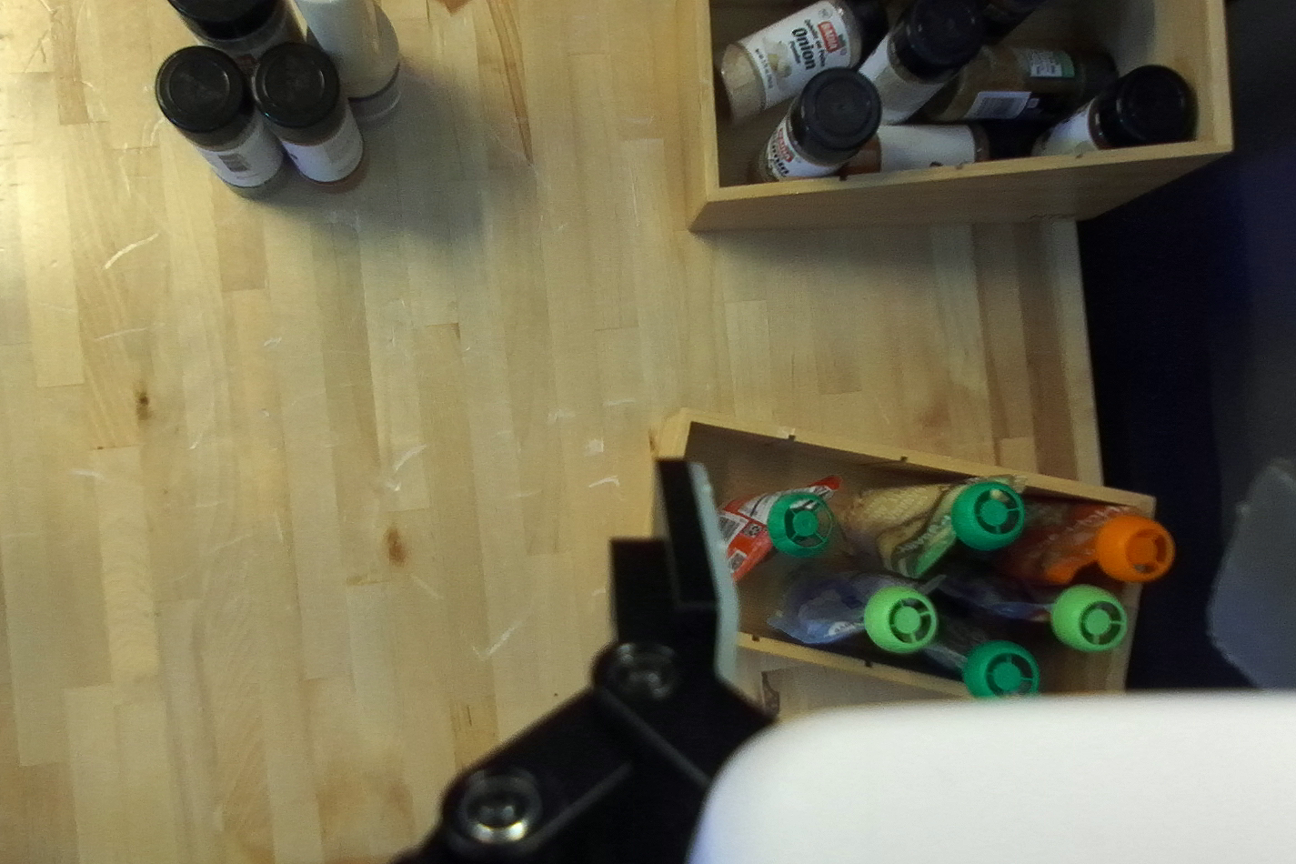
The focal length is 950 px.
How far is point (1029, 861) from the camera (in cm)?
7.3
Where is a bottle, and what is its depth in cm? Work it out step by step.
Position in the image: (200, 96)
Edges: (188, 139), (253, 105)
Size in pixels = √((253 − 188)² + (139 − 105)²) = 73 px
Physical size ≈ 3.7 cm
Distance from the camera = focal length × physical size / size in pixels = 950 × 3.7 / 73 = 48.2 cm
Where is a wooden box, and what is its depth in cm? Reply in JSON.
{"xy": [922, 195], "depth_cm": 56.0}
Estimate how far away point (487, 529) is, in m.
0.595
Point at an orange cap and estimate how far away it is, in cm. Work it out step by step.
Position in the image: (1134, 544)
Edges: (1095, 548), (1174, 548)
Size in pixels = 1174 − 1095 = 79 px
Physical size ≈ 3.6 cm
Distance from the camera = focal length × physical size / size in pixels = 950 × 3.6 / 79 = 43.3 cm
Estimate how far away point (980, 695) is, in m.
0.527
